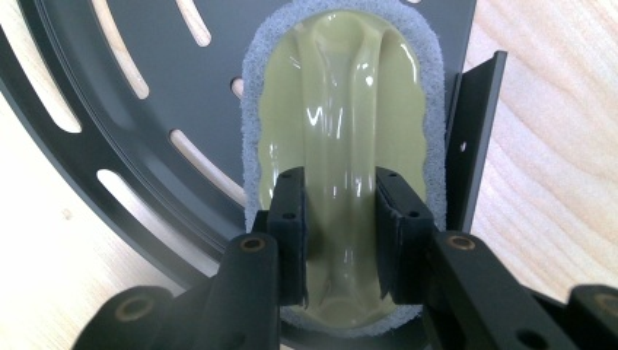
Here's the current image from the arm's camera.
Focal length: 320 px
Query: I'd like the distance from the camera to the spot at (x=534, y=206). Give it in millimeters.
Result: 148
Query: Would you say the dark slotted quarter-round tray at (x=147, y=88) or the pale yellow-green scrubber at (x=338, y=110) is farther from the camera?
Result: dark slotted quarter-round tray
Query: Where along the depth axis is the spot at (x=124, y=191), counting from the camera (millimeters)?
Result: 165
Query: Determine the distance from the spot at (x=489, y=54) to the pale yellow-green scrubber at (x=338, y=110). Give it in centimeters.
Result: 9.5
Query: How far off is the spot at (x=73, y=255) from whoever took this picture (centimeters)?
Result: 17.3
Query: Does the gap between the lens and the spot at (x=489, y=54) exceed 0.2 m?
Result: no
